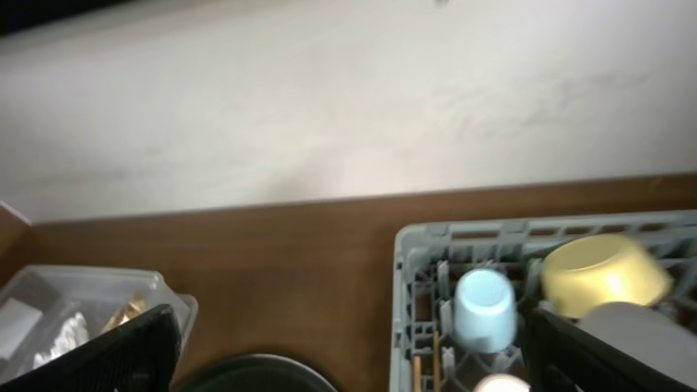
**Find the depth of point (19, 141).**
27.2 in

**What's the 3D distance point (292, 205) to point (467, 136)?**
14.1 in

**please estimate depth for point (467, 136)**
21.6 in

**Based on this photo, what's the distance between point (203, 303) and point (69, 121)?**
16.2 in

